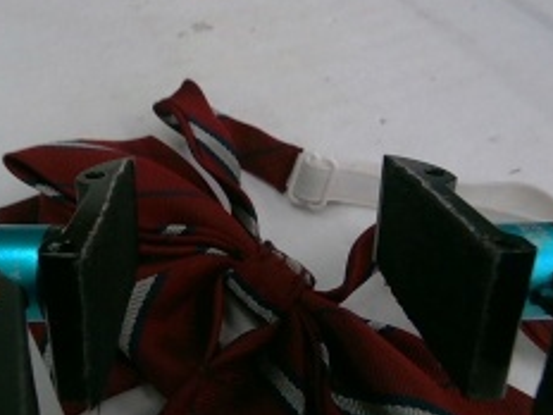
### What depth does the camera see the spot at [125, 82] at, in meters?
About 0.182 meters.

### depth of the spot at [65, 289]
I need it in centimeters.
The spot at [65, 289] sits about 6.6 centimeters away.

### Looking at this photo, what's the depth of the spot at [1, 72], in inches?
Somewhere near 6.9 inches.

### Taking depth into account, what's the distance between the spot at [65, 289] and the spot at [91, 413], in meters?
They're about 0.053 meters apart.

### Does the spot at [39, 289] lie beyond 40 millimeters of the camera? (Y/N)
Y.

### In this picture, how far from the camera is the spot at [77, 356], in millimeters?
The spot at [77, 356] sits about 68 millimeters away.

